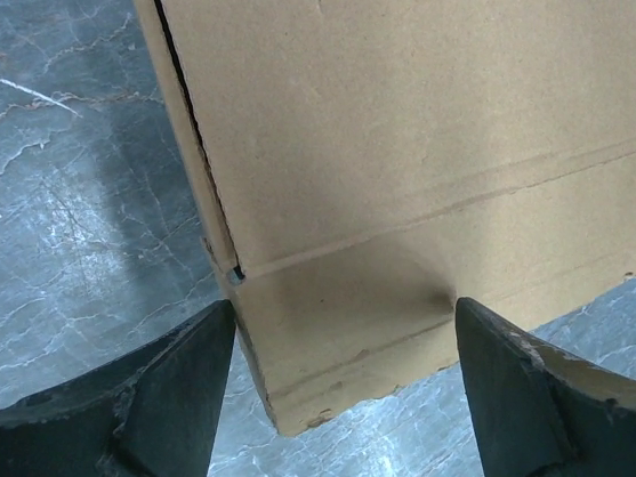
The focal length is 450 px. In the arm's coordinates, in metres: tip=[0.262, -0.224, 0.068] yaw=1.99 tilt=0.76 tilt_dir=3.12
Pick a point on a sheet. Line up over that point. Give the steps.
Sheet: at (431, 148)
Spot straight below the gripper: (338, 307)
Offset right in the image: about 0.026 m
Offset up in the image: about 0.052 m
Image right, in the arm's axes = (cos(yaw), sin(yaw)) = (cos(1.99), sin(1.99)) = (-0.407, 0.913)
Image up, in the arm's axes = (-sin(yaw), cos(yaw)) = (-0.913, -0.407)
Move = offset right * image right + offset up * image up = 0.026 * (-0.407, 0.913) + 0.052 * (-0.913, -0.407) = (-0.058, 0.003) m
New position = tip + move = (0.262, -0.224) + (-0.058, 0.003) = (0.204, -0.221) m
Length of the move = sqrt((-0.058)^2 + 0.003^2) = 0.058 m
Lined up before the move (within 0.02 m)? 0.058 >= 0.02, so no
